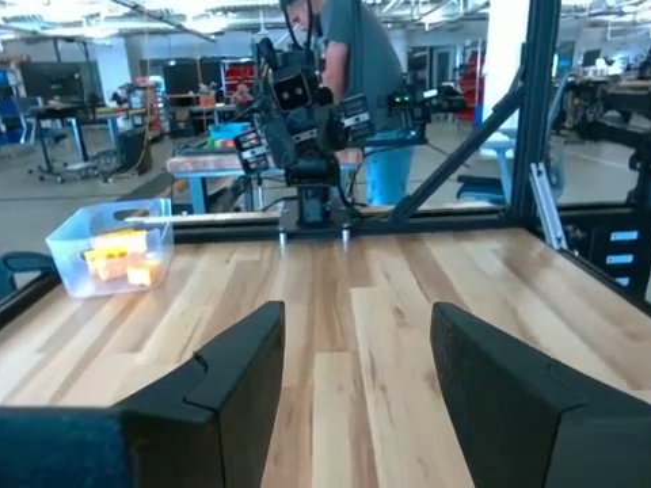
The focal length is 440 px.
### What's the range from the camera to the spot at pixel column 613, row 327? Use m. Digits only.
0.452

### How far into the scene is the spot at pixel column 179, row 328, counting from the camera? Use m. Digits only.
0.491

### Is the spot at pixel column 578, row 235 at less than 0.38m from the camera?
no

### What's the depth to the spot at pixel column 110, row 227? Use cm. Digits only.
73.1

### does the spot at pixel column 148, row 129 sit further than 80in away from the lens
yes

